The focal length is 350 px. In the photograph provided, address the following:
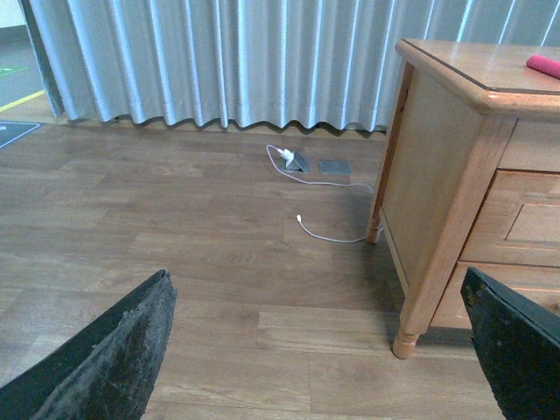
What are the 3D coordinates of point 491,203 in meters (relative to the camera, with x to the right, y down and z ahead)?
(0.281, -0.015, 0.461)

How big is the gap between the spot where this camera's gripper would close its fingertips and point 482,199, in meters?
0.44

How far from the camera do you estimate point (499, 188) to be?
17.65 inches

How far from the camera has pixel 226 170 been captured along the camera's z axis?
53.26 inches

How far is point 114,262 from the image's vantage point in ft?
2.98

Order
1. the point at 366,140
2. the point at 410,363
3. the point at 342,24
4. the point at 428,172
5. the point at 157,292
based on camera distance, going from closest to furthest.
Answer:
the point at 157,292, the point at 428,172, the point at 410,363, the point at 342,24, the point at 366,140

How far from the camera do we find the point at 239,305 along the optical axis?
2.628 ft

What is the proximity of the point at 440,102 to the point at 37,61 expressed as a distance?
5.596 ft

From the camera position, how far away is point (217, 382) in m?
0.64

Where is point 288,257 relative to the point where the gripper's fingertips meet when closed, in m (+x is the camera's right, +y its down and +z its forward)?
(0.012, 0.097, 0.844)

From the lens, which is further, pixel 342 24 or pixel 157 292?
pixel 342 24

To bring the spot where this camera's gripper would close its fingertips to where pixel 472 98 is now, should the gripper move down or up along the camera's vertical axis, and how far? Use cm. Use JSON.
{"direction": "up", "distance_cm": 14.9}

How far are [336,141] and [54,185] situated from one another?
3.807 feet

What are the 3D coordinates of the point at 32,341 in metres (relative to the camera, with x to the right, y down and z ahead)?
(-0.503, 0.258, 0.703)

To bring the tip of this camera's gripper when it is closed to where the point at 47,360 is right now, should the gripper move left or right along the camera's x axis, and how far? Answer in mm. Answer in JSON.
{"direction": "left", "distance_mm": 55}

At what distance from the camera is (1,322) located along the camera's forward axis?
738 mm

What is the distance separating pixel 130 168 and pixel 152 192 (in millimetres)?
224

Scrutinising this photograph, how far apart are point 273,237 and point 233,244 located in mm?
118

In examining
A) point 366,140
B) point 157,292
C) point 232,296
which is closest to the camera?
point 157,292

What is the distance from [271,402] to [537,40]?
5.385 ft

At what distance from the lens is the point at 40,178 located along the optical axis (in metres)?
1.23

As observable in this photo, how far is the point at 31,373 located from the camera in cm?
6.4

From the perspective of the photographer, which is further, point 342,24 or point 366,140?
point 366,140

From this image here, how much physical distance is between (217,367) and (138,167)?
926 mm

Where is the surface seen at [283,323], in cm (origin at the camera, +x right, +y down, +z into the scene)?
(0.8, 23.6, 76.1)

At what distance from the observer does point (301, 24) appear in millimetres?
1451
